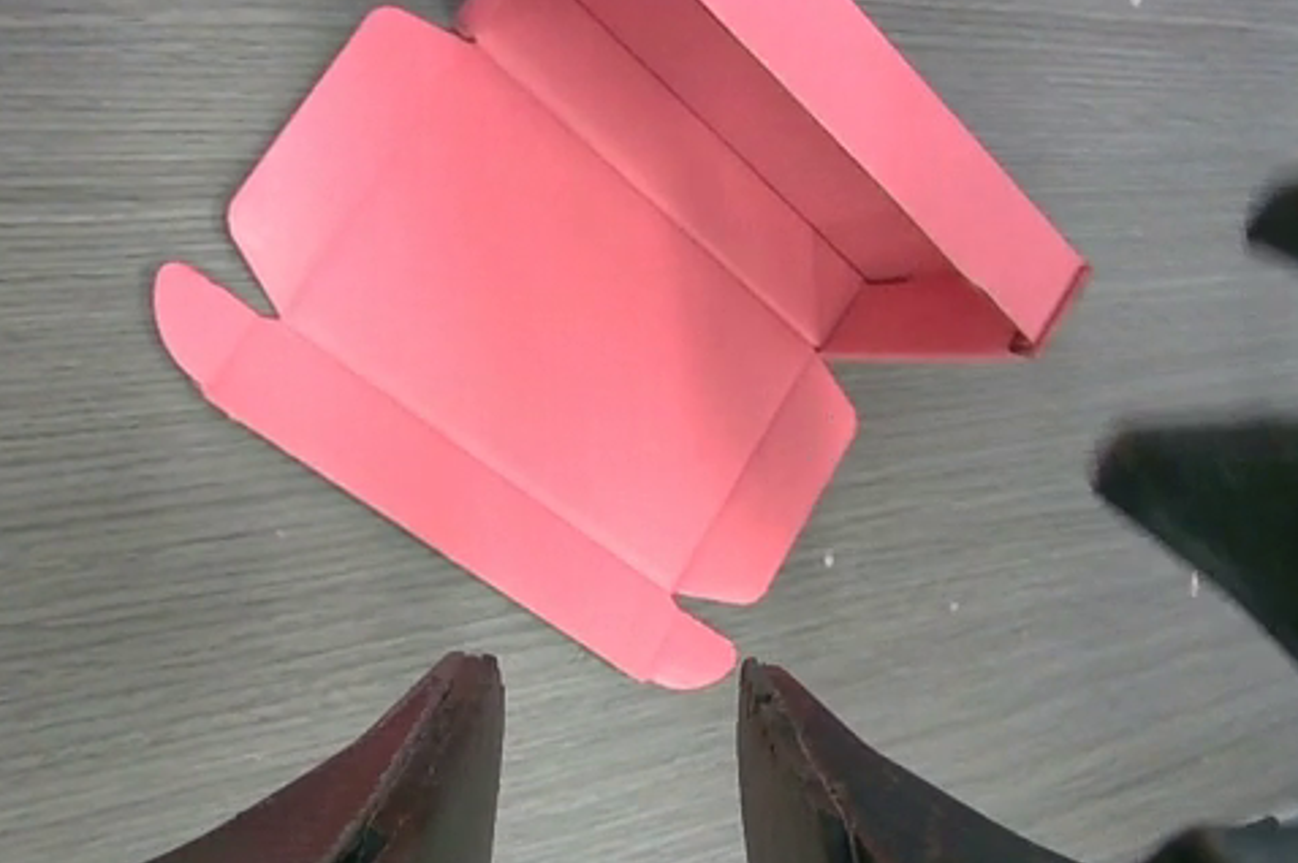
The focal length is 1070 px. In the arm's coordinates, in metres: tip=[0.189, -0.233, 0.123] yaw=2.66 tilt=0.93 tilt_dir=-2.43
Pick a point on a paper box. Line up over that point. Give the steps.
Paper box: pixel (568, 242)
Going straight down, the gripper lands at: (407, 613)
Gap right in the image ≈ 0.038 m
Gap up in the image ≈ 0.089 m
Image right, in the arm's axes = (cos(yaw), sin(yaw)) = (cos(2.66), sin(2.66)) = (-0.886, 0.463)
Image up, in the arm's axes = (-sin(yaw), cos(yaw)) = (-0.463, -0.886)
Move = gap right × image right + gap up × image up = 0.038 × (-0.886, 0.463) + 0.089 × (-0.463, -0.886) = (-0.075, -0.061) m
Target = tip + move = (0.189, -0.233) + (-0.075, -0.061) = (0.114, -0.294) m
Distance to move = √((-0.075)² + (-0.061)²) = 0.097 m
Lined up before moving (within 0.02 m)? 0.097 ≥ 0.02, so no
